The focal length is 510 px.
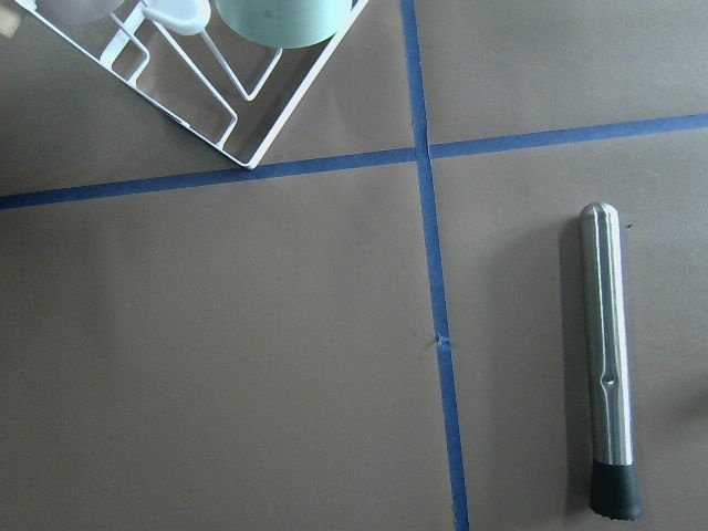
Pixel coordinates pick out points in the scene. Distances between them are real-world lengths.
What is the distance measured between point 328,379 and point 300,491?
0.082m

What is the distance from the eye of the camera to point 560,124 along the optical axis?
35.6cm

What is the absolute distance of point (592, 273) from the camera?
34.3cm

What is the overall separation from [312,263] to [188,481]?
180mm

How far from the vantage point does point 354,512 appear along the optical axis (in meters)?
0.364

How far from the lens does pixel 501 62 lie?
35.8 cm

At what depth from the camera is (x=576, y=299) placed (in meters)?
0.357

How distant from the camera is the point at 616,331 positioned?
33.8 cm

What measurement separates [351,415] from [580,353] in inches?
6.50

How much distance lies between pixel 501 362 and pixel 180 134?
278mm

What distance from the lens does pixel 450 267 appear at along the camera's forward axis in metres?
0.360

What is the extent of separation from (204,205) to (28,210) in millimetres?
130

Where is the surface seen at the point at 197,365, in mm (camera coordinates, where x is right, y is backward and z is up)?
(-112, -368, -69)

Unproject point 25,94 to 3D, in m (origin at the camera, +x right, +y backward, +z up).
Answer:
(-0.239, -0.372, 0.126)

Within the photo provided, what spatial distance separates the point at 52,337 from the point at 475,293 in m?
0.305

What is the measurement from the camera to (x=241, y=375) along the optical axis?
367 millimetres

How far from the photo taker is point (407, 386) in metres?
0.362

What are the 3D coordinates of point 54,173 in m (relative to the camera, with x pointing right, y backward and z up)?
(-0.217, -0.371, 0.069)
